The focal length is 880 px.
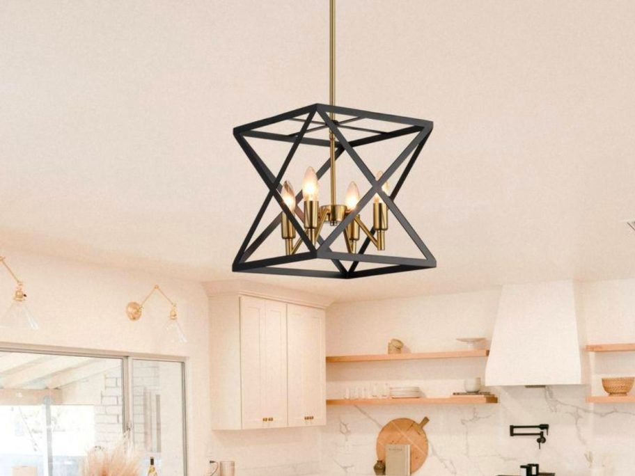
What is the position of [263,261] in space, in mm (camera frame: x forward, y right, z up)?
(2055, -126, -55)

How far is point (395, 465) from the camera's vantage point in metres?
7.83

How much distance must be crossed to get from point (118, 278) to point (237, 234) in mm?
1475

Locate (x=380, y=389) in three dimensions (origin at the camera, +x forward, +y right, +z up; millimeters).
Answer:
(8109, 581, -1397)

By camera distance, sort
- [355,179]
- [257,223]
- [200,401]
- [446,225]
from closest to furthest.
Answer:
1. [257,223]
2. [355,179]
3. [446,225]
4. [200,401]

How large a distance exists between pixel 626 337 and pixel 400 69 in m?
5.15

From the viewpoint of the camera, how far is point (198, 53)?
2.52 m

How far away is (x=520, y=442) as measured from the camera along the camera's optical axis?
7.41 meters

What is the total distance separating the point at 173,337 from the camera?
670 cm

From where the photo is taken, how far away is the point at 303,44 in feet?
8.08

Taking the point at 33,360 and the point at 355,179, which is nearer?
the point at 355,179

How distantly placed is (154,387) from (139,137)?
363 centimetres

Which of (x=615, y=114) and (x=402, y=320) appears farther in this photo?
(x=402, y=320)

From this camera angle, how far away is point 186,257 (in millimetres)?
5848

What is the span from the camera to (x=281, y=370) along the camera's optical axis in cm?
743

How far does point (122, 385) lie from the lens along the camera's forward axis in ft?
20.5

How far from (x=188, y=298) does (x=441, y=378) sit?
96.7 inches

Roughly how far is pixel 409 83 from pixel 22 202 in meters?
2.27

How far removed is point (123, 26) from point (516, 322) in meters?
5.55

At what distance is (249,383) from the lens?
7.02 m

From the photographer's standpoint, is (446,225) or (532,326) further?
(532,326)

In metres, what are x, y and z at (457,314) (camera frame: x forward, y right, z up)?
(7.90, 1.25, -0.69)

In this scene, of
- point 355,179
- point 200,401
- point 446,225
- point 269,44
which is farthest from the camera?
point 200,401
